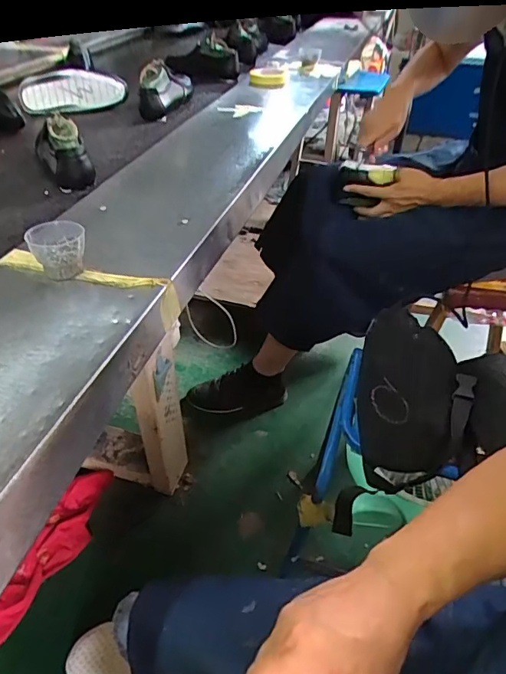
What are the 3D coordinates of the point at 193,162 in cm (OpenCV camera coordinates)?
(-10.2, -30.0, 82.6)

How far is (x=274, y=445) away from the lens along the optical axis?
1233 millimetres

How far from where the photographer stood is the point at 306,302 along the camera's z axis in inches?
47.60

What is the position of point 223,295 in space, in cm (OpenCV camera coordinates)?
(-9.3, -13.2, 151.5)

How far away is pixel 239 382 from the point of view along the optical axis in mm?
1290

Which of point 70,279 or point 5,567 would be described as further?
point 70,279

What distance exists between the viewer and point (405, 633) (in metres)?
0.315

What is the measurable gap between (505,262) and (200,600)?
33.57 inches

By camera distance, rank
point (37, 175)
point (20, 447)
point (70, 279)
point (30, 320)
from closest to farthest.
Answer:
point (20, 447) → point (30, 320) → point (70, 279) → point (37, 175)

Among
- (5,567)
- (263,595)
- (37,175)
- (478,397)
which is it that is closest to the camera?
(5,567)

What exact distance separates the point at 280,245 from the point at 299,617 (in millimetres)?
871

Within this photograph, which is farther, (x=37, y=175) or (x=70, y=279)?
(x=37, y=175)

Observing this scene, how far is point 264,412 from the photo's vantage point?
1.303 metres

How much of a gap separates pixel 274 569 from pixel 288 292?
2.035 ft

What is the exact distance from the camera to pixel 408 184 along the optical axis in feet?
3.158

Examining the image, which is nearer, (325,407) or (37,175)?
(37,175)

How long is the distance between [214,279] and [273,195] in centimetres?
82.7

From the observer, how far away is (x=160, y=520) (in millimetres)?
1076

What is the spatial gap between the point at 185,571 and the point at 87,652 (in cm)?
22.8

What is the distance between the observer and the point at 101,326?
0.501 meters

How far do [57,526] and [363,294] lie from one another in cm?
82.4

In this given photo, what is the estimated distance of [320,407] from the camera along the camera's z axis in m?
1.318

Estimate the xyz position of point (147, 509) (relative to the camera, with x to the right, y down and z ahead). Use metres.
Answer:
(-0.238, 0.390, 1.085)
